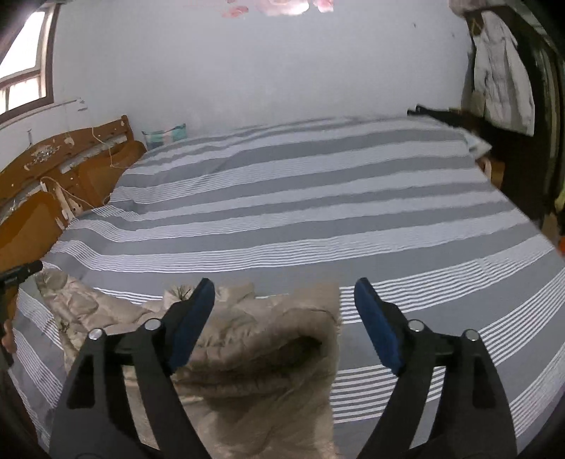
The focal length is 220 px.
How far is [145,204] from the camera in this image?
1024 mm

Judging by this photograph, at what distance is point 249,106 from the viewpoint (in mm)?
1378

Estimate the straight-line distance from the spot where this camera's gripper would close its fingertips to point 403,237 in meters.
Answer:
0.571

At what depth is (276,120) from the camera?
4.702 ft

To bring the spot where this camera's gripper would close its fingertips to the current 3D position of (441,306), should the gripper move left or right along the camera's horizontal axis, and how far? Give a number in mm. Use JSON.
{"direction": "right", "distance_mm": 348}

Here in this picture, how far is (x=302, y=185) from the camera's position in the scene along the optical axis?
0.894m

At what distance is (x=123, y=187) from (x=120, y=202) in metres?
0.124

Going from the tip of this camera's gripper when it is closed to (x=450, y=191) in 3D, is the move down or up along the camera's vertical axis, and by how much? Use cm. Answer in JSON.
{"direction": "up", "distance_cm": 17.5}

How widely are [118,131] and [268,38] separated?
1.427 meters

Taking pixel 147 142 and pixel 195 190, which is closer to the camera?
pixel 195 190

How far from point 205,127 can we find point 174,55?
691 millimetres

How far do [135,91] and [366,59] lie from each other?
1805mm

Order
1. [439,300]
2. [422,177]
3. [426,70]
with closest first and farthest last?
[439,300] → [422,177] → [426,70]

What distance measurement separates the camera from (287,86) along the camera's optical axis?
129.6 centimetres

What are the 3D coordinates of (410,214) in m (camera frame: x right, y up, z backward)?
(0.437, 0.038, -0.655)

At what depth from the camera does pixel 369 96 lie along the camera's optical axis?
4.228ft

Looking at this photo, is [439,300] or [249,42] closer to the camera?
[439,300]

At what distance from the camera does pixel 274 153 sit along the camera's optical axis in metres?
1.012

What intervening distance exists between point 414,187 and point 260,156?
0.717 metres

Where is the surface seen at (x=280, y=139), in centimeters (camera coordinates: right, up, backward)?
(-1.2, 44.1, -106.7)

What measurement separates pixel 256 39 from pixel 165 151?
106.0cm

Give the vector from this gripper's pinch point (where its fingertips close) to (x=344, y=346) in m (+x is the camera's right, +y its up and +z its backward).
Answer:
(0.116, -0.197, -0.232)

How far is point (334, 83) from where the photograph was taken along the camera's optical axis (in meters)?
1.264

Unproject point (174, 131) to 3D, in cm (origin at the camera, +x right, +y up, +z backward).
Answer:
(-84.1, 72.8, -143.0)

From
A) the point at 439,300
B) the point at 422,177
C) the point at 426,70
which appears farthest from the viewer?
the point at 426,70

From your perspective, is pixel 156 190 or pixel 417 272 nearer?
pixel 417 272

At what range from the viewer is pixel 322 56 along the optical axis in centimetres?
115.9
